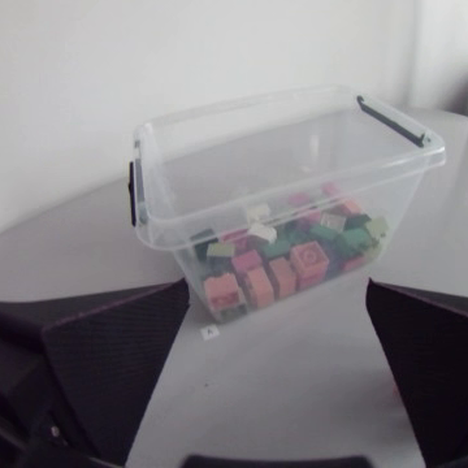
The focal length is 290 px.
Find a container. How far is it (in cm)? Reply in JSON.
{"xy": [165, 155], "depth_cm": 31.3}
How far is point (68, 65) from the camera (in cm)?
35.9
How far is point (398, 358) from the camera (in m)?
0.076
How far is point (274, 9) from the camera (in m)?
0.495
